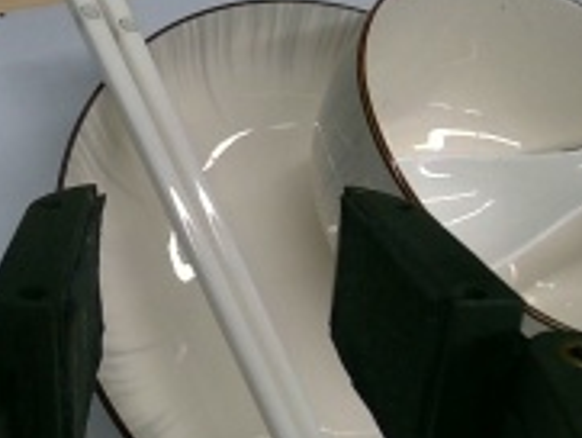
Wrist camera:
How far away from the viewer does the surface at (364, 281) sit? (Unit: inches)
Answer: ~3.9 in
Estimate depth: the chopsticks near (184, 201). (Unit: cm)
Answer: ~17.1 cm
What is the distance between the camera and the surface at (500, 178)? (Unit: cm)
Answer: ~21.4 cm
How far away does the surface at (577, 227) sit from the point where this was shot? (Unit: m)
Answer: ~0.212 m
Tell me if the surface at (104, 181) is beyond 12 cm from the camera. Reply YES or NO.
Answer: YES
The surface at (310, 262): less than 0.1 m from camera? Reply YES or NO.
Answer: NO
